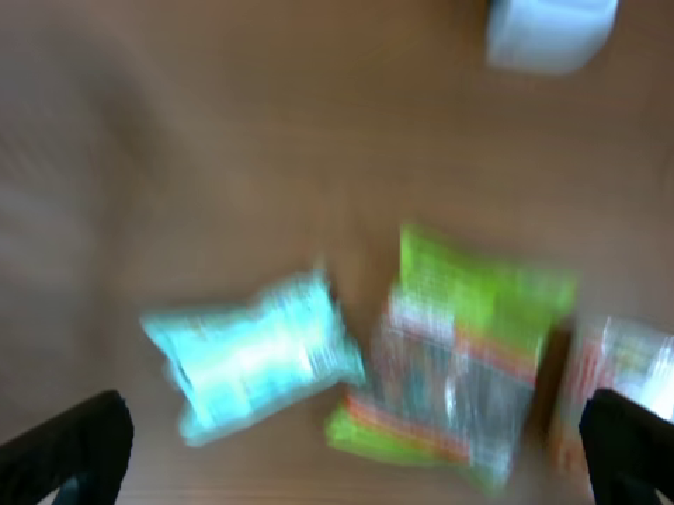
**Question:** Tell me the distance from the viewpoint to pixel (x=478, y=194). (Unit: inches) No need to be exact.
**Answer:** About 15 inches

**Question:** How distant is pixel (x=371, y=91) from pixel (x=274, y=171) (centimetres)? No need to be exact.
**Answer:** About 10 centimetres

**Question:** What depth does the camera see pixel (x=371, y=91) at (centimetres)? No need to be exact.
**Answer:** About 36 centimetres

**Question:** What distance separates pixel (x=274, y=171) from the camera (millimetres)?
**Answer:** About 347 millimetres

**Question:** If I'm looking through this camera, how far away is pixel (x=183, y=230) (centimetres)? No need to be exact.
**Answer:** About 33 centimetres

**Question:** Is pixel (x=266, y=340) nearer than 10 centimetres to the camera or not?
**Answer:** No

